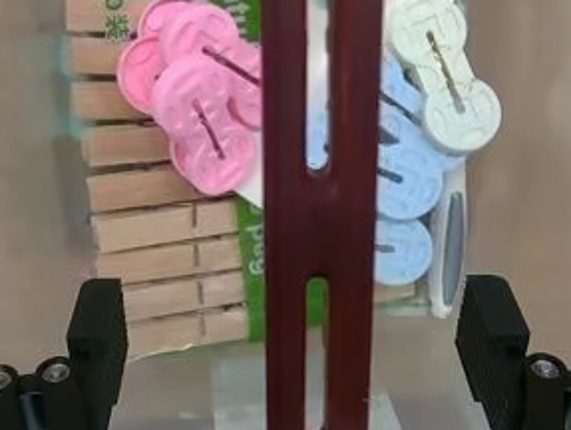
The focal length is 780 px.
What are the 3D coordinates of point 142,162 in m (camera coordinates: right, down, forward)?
(-0.049, -0.018, 0.262)

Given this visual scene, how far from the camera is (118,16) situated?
249mm

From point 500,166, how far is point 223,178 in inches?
4.97

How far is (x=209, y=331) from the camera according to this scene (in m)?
0.283

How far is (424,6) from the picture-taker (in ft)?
0.839

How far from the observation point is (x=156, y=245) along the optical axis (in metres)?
0.271

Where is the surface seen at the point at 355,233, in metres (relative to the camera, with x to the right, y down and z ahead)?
(0.011, 0.003, 0.125)

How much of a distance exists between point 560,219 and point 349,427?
0.206 m

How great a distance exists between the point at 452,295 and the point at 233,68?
0.432 feet

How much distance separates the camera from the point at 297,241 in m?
0.128

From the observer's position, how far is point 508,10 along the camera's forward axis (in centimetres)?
29.7

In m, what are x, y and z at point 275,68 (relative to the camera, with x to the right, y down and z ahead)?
(-0.002, -0.022, 0.116)

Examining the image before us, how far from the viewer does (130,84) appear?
24.4 cm

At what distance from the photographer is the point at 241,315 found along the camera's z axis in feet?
0.926

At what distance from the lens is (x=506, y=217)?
32.5 centimetres
